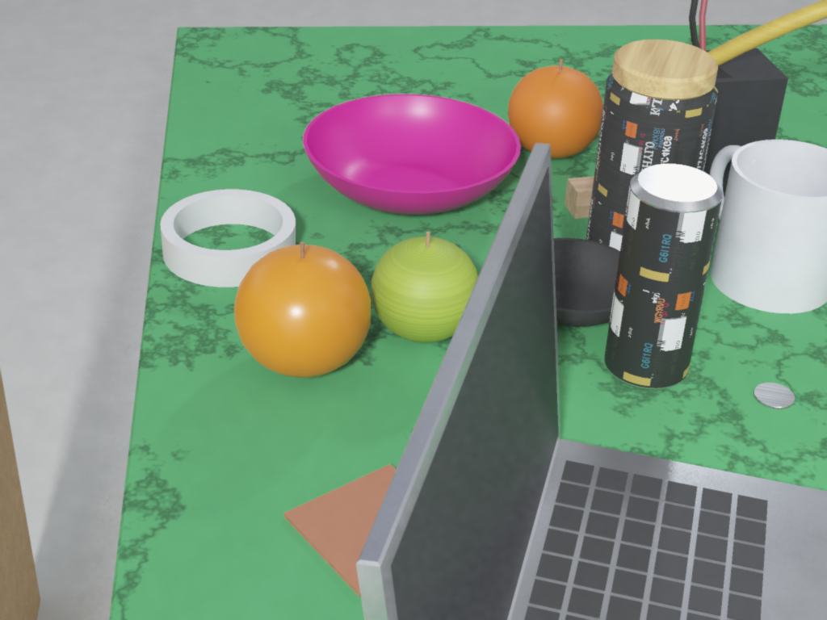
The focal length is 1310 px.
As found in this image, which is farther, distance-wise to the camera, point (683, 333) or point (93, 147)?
point (93, 147)

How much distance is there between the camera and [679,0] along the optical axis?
356.2 cm

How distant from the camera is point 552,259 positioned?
68.2 centimetres

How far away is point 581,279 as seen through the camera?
2.961 feet

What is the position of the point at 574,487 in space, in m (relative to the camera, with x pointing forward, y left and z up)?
(0.713, -0.088, -0.097)

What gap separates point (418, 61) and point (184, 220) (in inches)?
14.49

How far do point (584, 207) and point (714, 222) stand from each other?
0.235 meters

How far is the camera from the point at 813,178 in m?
0.910

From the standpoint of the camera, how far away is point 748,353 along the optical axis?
2.773ft

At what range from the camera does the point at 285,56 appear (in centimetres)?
121.2

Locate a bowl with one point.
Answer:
[411,152]

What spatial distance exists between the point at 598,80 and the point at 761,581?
0.637 meters

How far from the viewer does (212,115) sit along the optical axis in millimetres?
1105

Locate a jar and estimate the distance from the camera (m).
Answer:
[649, 123], 0.845 m

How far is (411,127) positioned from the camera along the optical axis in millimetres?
1054

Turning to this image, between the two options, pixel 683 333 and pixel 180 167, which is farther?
pixel 180 167

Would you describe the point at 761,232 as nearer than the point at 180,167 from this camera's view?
Yes

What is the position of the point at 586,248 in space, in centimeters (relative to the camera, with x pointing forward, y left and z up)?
(90.6, -12.0, 4.3)

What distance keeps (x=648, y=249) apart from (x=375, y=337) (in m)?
0.192
